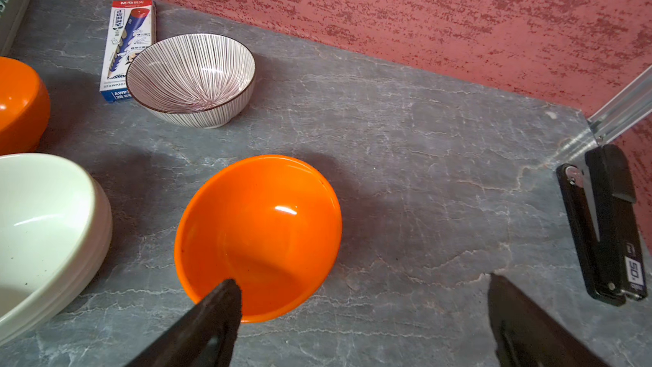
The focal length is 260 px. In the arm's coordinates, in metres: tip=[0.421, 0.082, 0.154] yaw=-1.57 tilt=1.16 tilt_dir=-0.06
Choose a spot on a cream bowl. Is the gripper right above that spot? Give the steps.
Cream bowl: at (54, 210)
Where the gripper would land: (335, 337)
Error right in the picture ≈ -0.227 m
Error up in the picture ≈ 0.069 m
Picture right, in the arm's axes = (cos(yaw), sin(yaw)) = (cos(-1.57), sin(-1.57)) = (0.001, -1.000)
Picture up, in the arm's axes = (-sin(yaw), cos(yaw)) = (1.000, 0.001)
Move = error right × picture right + error up × picture up = -0.227 × (0.001, -1.000) + 0.069 × (1.000, 0.001) = (0.069, 0.227) m
Goal = tip + move = (0.421, 0.082) + (0.069, 0.227) = (0.490, 0.309) m
Distance to move = √(0.069² + 0.227²) = 0.237 m
Lined up (within 0.02 m)? 0.237 ≥ 0.02, so no
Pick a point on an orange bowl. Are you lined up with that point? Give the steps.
Orange bowl: at (261, 221)
Where the gripper would land: (335, 337)
Error right in the picture ≈ -0.071 m
Error up in the picture ≈ 0.075 m
Picture right, in the arm's axes = (cos(yaw), sin(yaw)) = (cos(-1.57), sin(-1.57)) = (0.001, -1.000)
Picture up, in the arm's axes = (-sin(yaw), cos(yaw)) = (1.000, 0.001)
Move = error right × picture right + error up × picture up = -0.071 × (0.001, -1.000) + 0.075 × (1.000, 0.001) = (0.075, 0.071) m
Goal = tip + move = (0.421, 0.082) + (0.075, 0.071) = (0.496, 0.153) m
Distance to move = √(0.075² + 0.071²) = 0.103 m
Lined up (within 0.02 m)? 0.103 ≥ 0.02, so no
